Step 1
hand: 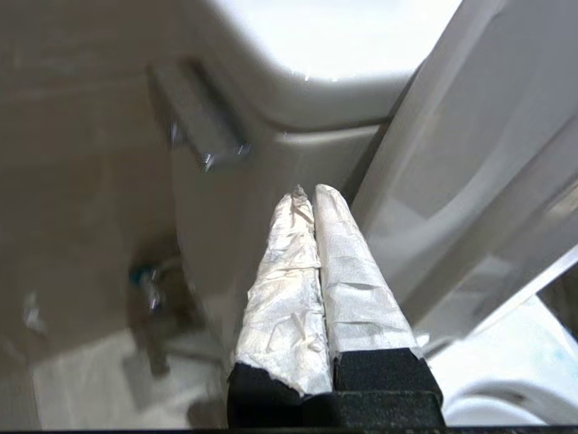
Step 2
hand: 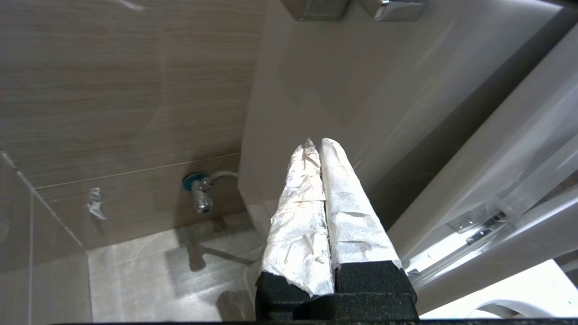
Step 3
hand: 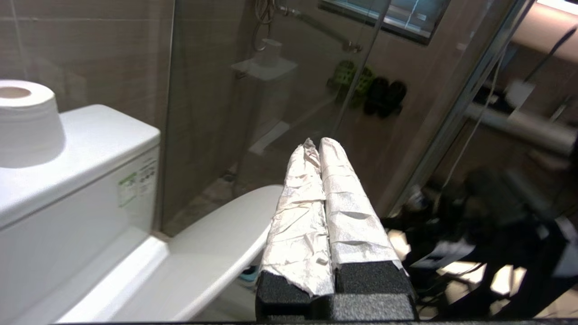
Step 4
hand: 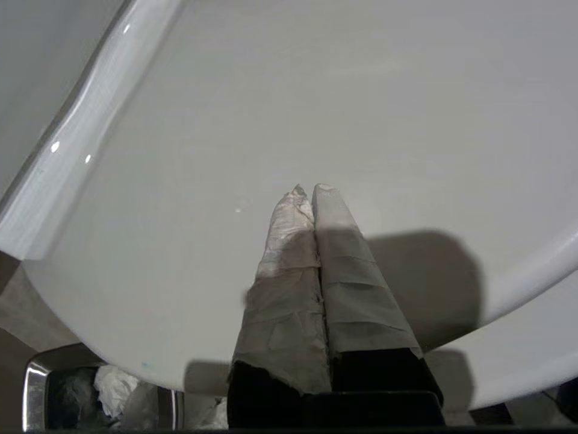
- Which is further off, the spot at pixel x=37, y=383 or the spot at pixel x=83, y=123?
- the spot at pixel x=37, y=383
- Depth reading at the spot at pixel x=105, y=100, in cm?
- 44.8cm
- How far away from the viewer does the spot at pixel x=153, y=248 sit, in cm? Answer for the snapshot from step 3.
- 68.1cm
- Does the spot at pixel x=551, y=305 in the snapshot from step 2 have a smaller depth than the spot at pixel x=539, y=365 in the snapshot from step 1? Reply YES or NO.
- YES
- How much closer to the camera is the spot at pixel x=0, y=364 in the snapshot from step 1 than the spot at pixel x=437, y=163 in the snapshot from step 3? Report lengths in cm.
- 68.9cm
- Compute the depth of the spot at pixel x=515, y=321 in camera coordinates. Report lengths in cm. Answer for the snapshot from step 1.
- 50.2cm
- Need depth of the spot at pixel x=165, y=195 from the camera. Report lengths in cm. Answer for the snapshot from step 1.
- 55.6cm
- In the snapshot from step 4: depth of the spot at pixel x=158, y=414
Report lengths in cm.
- 55.2cm
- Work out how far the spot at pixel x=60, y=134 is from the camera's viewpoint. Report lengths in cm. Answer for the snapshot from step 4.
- 43.3cm
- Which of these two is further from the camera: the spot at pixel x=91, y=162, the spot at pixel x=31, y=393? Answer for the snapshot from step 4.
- the spot at pixel x=31, y=393
